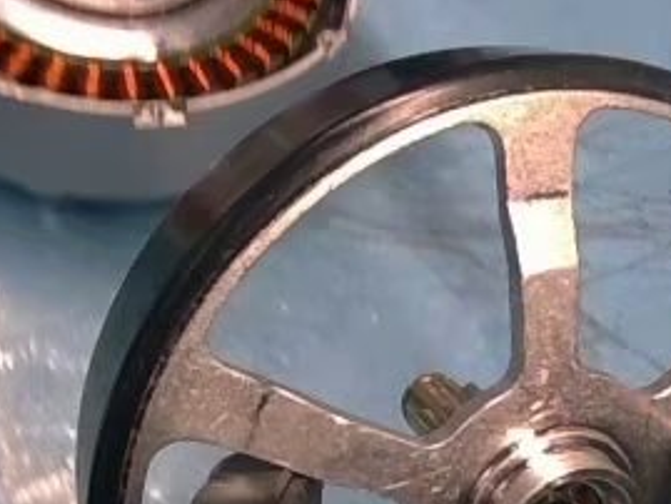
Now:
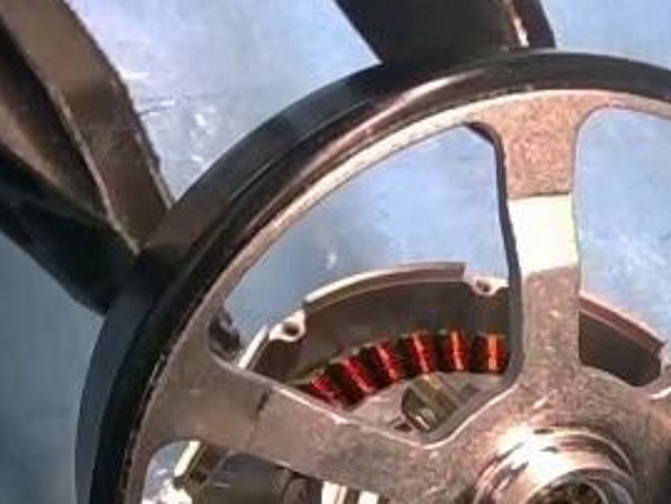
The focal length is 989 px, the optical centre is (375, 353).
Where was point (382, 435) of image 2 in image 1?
moved
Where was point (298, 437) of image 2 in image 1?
moved
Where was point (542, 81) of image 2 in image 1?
moved
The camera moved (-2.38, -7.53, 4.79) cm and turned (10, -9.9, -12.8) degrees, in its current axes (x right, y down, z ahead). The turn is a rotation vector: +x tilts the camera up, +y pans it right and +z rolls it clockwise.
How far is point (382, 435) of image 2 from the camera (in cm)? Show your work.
Match in image 1: it moved, so can't triangulate
Estimated depth ~ 8.8 cm
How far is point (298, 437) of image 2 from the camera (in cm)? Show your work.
Match in image 1: it moved, so can't triangulate
Estimated depth ~ 8.6 cm
